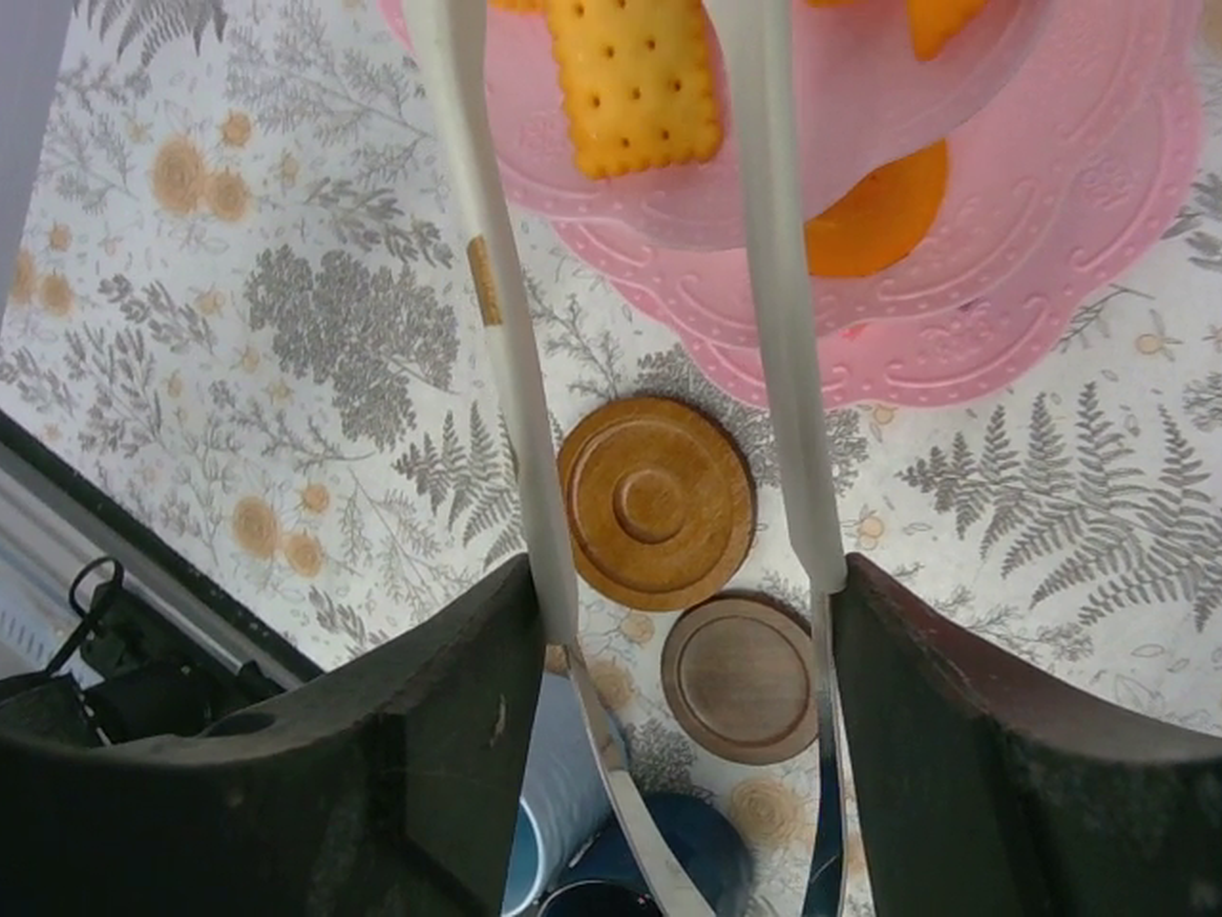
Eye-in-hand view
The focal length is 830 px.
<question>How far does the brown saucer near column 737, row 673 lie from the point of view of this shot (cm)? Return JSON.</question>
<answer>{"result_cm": 41.7}</answer>
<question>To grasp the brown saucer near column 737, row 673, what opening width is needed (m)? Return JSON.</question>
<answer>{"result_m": 0.078}</answer>
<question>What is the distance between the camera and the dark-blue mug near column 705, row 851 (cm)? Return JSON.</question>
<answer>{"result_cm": 41.0}</answer>
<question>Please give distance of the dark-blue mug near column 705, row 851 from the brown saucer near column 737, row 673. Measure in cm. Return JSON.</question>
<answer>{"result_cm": 8.9}</answer>
